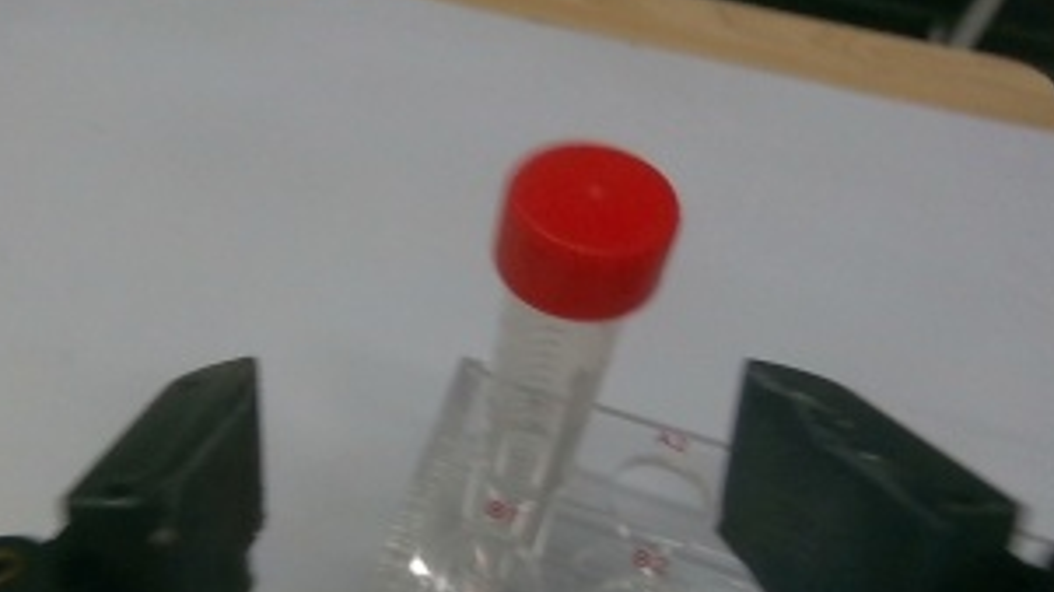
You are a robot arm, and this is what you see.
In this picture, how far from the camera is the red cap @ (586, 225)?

8.6 cm.

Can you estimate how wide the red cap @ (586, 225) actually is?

1.9 cm.

